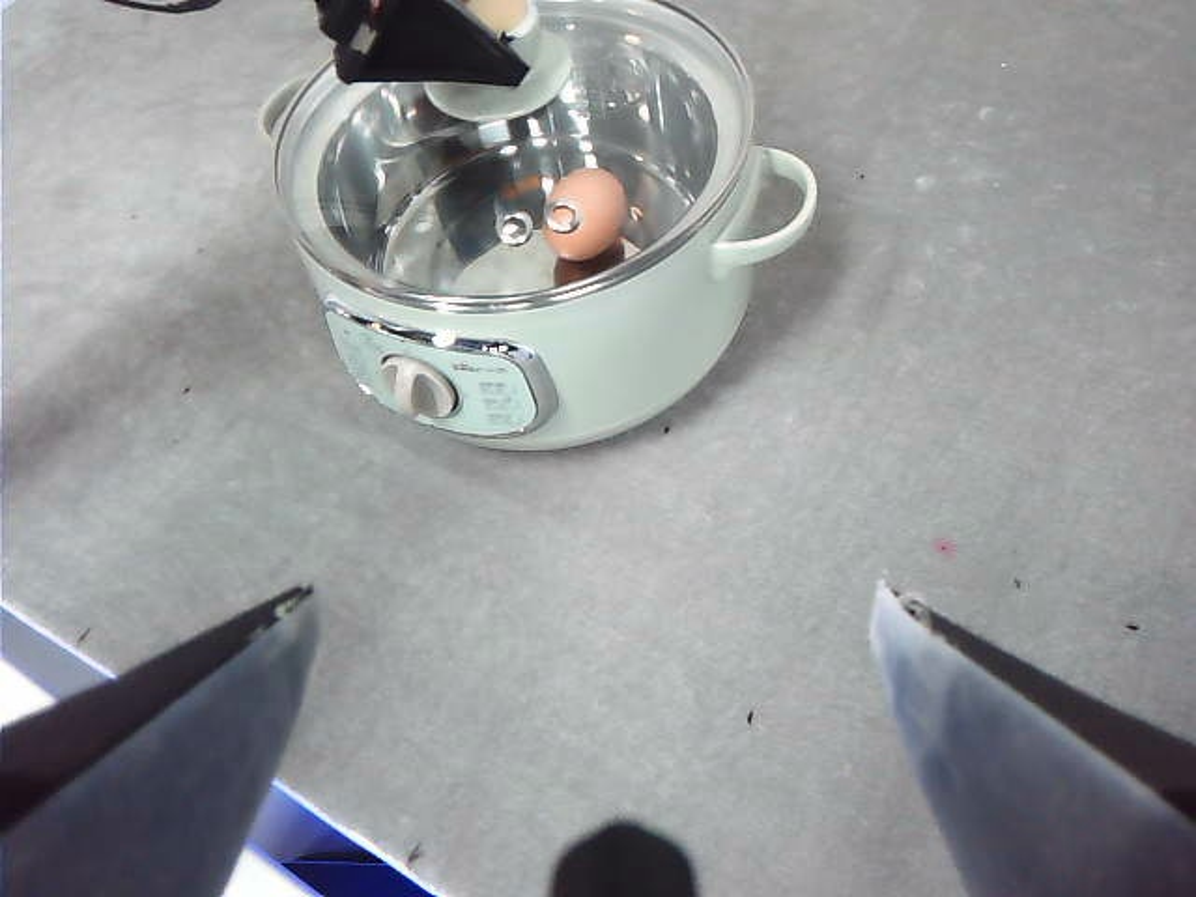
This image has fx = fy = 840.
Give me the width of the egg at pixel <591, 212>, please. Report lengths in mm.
Approximately 48 millimetres
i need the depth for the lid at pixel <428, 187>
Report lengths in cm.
Approximately 49.1 centimetres
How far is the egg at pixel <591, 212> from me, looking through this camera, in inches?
Approximately 17.0 inches
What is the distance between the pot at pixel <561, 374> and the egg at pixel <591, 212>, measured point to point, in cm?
Approximately 9.4 centimetres
